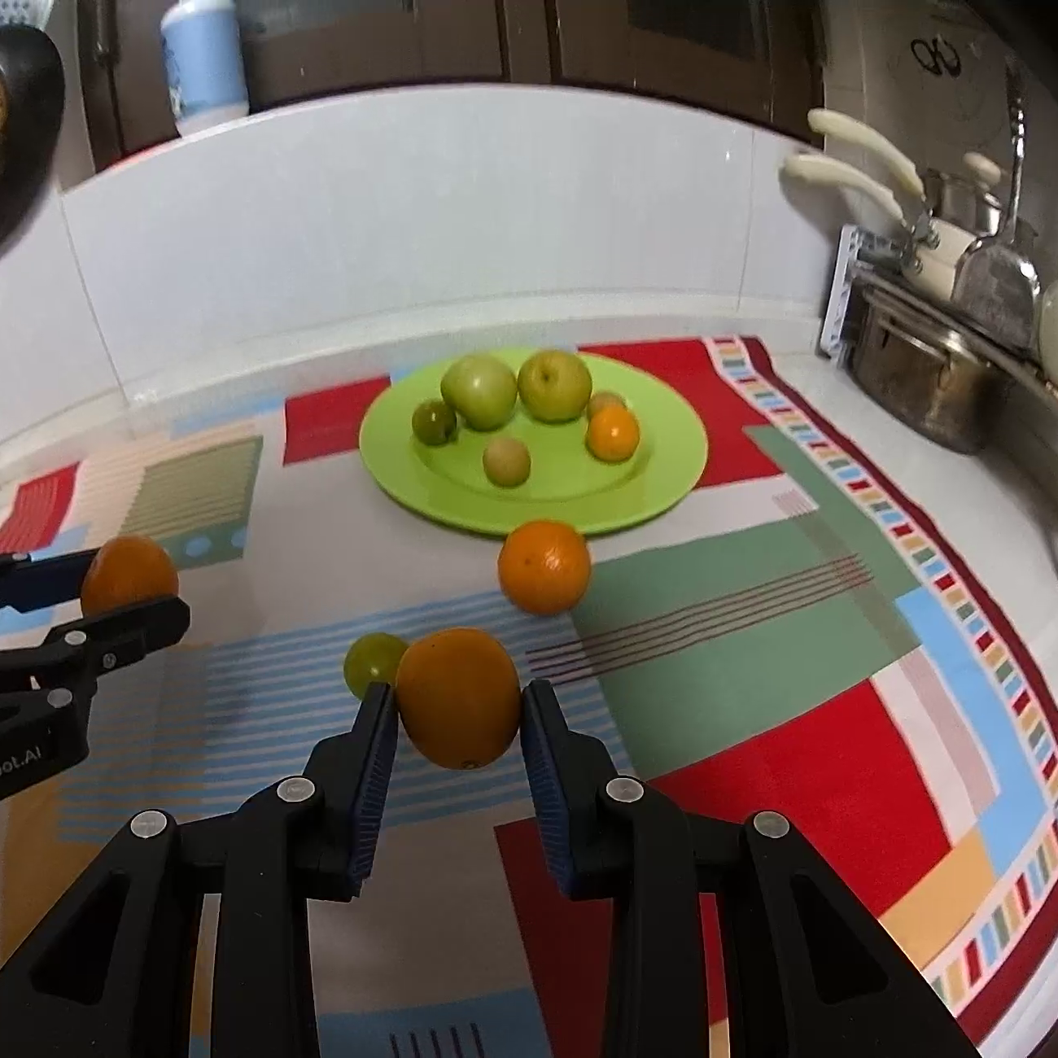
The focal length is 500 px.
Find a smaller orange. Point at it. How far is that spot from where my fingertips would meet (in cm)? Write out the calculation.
Where the fingertips would meet: at (462, 697), depth ≈ 12.9 cm
Smaller orange: at (543, 563), depth ≈ 20.0 cm
Forward = object depth − fingertip depth = 20.0 − 12.9 = 7.1 cm
Right of the fingertips ≈ 3.3 cm
Down from the fingertips ≈ -3.5 cm
Distance = √(forward² + right² + down²) = √(7.1² + 3.3² + (-3.5)²) = 8.6 cm
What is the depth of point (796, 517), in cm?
25.2
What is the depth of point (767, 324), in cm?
40.4
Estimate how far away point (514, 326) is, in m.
0.38
